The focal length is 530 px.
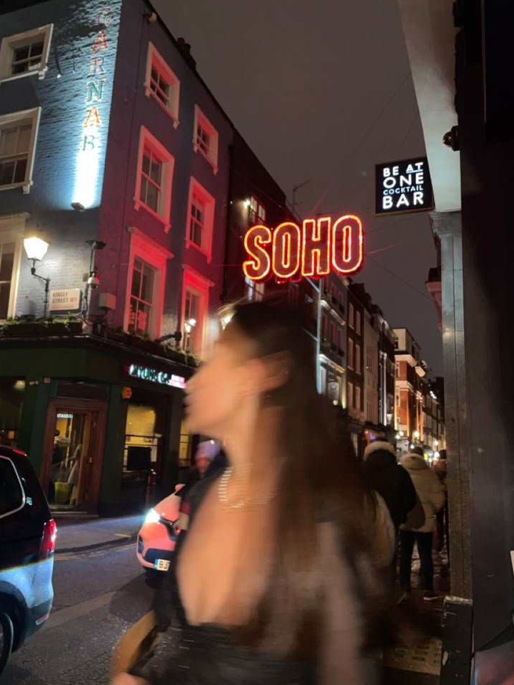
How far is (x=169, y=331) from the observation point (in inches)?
661

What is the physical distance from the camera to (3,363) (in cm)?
1405

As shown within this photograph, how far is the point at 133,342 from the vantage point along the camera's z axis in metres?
14.5

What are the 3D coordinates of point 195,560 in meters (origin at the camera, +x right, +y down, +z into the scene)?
(-0.18, 0.63, 1.54)

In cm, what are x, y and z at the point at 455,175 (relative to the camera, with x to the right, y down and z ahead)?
(255, -215, 685)

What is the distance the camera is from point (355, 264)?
54.1 ft

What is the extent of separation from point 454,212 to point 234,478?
6456 millimetres

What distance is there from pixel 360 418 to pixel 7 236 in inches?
1161

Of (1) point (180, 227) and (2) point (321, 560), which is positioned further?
(1) point (180, 227)

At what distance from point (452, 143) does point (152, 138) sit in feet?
41.2

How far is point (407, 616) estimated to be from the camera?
1.48 m

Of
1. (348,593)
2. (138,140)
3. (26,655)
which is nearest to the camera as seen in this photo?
(348,593)

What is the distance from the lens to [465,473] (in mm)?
5822

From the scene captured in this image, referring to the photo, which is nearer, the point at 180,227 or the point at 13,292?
the point at 13,292

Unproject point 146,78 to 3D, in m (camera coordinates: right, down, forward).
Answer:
(-3.30, -7.87, 15.94)

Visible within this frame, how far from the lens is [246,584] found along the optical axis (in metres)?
1.39

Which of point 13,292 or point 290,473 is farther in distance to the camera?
point 13,292

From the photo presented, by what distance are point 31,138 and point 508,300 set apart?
598 inches

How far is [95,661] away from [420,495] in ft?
16.2

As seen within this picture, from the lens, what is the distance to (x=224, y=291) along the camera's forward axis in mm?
20446

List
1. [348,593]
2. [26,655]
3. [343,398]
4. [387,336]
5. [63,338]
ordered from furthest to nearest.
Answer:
[387,336], [343,398], [63,338], [26,655], [348,593]

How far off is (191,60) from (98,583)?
17299 millimetres

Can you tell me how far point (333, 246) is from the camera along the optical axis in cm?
1697
